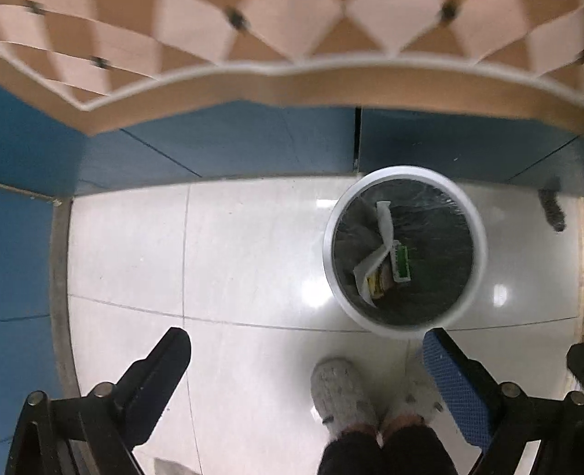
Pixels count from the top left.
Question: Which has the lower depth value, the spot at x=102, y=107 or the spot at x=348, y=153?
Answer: The spot at x=102, y=107.

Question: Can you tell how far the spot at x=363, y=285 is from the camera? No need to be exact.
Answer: 17 in.

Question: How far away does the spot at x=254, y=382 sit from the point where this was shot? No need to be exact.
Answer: 26 in.

